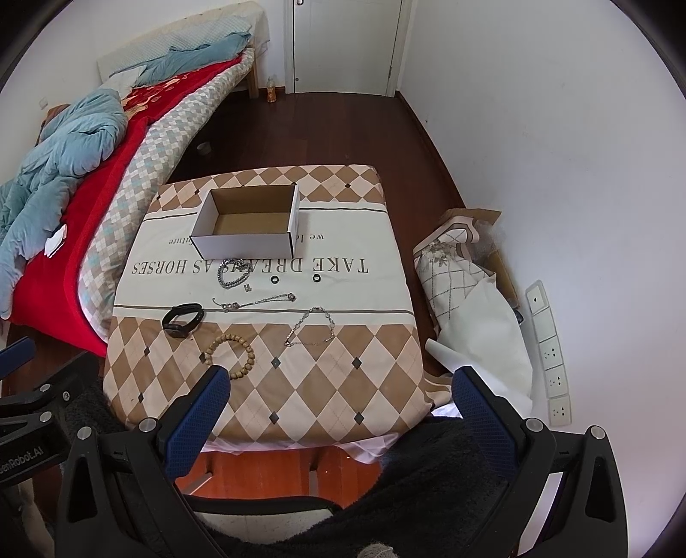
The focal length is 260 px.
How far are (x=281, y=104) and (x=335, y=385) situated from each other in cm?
210.4

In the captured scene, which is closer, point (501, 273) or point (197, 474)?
point (197, 474)

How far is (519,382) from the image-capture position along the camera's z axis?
22.88 inches

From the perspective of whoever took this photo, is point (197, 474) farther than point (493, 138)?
No

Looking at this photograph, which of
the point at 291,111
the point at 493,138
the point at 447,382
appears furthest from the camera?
the point at 291,111

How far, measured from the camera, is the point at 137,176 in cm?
55.5

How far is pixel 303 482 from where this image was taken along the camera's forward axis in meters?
0.635

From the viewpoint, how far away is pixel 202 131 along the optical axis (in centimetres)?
145.4

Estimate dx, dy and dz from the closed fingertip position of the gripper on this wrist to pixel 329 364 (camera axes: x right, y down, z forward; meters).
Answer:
(-0.018, 0.072, 0.255)

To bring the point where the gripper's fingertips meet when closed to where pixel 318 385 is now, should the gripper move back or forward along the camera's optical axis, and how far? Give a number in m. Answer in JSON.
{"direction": "forward", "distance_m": 0.240}

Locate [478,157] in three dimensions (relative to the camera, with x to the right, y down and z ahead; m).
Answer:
(0.593, -0.579, 0.927)

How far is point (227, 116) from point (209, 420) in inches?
86.61

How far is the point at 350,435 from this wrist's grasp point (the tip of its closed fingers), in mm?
272

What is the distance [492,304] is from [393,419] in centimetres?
56.7

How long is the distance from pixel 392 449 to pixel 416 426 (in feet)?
0.182

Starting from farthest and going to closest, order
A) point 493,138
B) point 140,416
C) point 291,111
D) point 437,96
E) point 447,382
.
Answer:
1. point 291,111
2. point 437,96
3. point 493,138
4. point 447,382
5. point 140,416

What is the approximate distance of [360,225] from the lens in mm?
510

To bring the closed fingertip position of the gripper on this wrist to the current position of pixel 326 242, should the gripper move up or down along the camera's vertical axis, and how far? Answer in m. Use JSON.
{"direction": "up", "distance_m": 0.128}

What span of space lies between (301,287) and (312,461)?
562 mm

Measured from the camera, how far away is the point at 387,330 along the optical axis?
0.415 m

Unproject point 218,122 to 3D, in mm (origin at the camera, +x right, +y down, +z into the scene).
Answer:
(-908, -1255, 1516)

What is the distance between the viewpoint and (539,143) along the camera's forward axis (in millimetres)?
553

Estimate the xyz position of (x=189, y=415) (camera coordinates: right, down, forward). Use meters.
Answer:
(-0.051, 0.042, 0.071)

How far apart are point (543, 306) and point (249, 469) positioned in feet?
3.357

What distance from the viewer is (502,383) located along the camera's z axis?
583 mm

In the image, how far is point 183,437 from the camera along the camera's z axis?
6.5 cm

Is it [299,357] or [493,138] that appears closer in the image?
[299,357]
